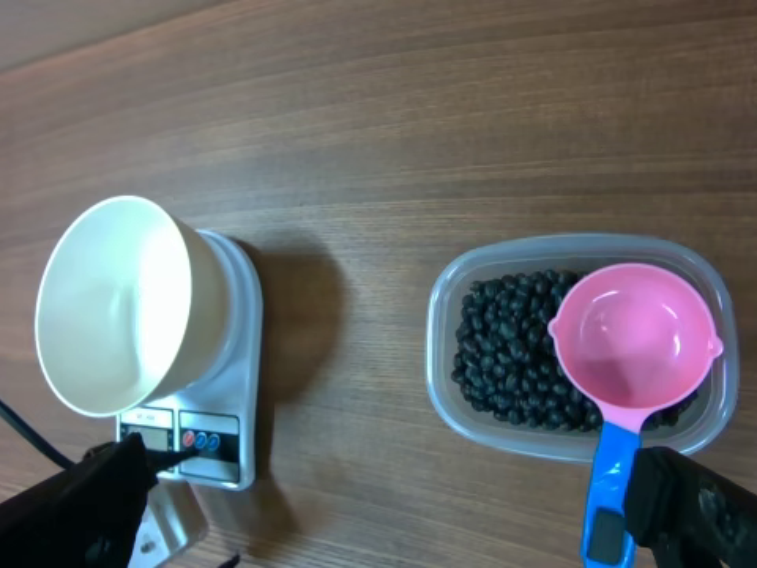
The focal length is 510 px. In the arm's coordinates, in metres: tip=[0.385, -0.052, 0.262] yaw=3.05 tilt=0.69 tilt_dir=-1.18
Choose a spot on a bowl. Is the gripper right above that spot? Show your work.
Bowl: at (581, 253)
Where the gripper would land: (533, 405)
Error right in the image ≈ 0.030 m
Error up in the image ≈ 0.085 m
Image right, in the arm's axes = (cos(yaw), sin(yaw)) = (cos(3.05), sin(3.05)) = (-0.996, 0.091)
Image up, in the arm's axes = (-sin(yaw), cos(yaw)) = (-0.091, -0.996)
Move = error right · image right + error up · image up = 0.030 · (-0.996, 0.091) + 0.085 · (-0.091, -0.996) = (-0.038, -0.082) m
Target = tip + move = (0.385, -0.052) + (-0.038, -0.082) = (0.347, -0.134) m
Distance to move = √((-0.038)² + (-0.082)²) = 0.090 m
Lined up (within 0.02 m)? 0.090 ≥ 0.02, so no
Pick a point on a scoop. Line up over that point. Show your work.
Scoop: at (630, 328)
Where the gripper would land: (533, 405)
Error right in the image ≈ 0.053 m
Error up in the image ≈ 0.042 m
Image right, in the arm's axes = (cos(yaw), sin(yaw)) = (cos(3.05), sin(3.05)) = (-0.996, 0.091)
Image up, in the arm's axes = (-sin(yaw), cos(yaw)) = (-0.091, -0.996)
Move = error right · image right + error up · image up = 0.053 · (-0.996, 0.091) + 0.042 · (-0.091, -0.996) = (-0.057, -0.037) m
Target = tip + move = (0.385, -0.052) + (-0.057, -0.037) = (0.328, -0.089) m
Distance to move = √((-0.057)² + (-0.037)²) = 0.068 m
Lined up already (within 0.02 m)? 0.068 ≥ 0.02, so no
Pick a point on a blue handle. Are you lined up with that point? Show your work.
Blue handle: at (609, 545)
Where the gripper would land: (533, 405)
Error right in the image ≈ 0.037 m
Error up in the image ≈ -0.065 m
Image right, in the arm's axes = (cos(yaw), sin(yaw)) = (cos(3.05), sin(3.05)) = (-0.996, 0.091)
Image up, in the arm's axes = (-sin(yaw), cos(yaw)) = (-0.091, -0.996)
Move = error right · image right + error up · image up = 0.037 · (-0.996, 0.091) + (-0.065) · (-0.091, -0.996) = (-0.031, 0.068) m
Target = tip + move = (0.385, -0.052) + (-0.031, 0.068) = (0.354, 0.016) m
Distance to move = √((-0.031)² + 0.068²) = 0.075 m
Lined up (within 0.02 m)? 0.075 ≥ 0.02, so no
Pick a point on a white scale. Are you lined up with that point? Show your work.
White scale: at (202, 417)
Where the gripper would land: (533, 405)
Error right in the image ≈ -0.277 m
Error up in the image ≈ -0.020 m
Image right, in the arm's axes = (cos(yaw), sin(yaw)) = (cos(3.05), sin(3.05)) = (-0.996, 0.091)
Image up, in the arm's axes = (-sin(yaw), cos(yaw)) = (-0.091, -0.996)
Move = error right · image right + error up · image up = -0.277 · (-0.996, 0.091) + (-0.020) · (-0.091, -0.996) = (0.278, -0.005) m
Target = tip + move = (0.385, -0.052) + (0.278, -0.005) = (0.663, -0.057) m
Distance to move = √(0.278² + (-0.005)²) = 0.278 m
Lined up (within 0.02 m)? 0.278 ≥ 0.02, so no
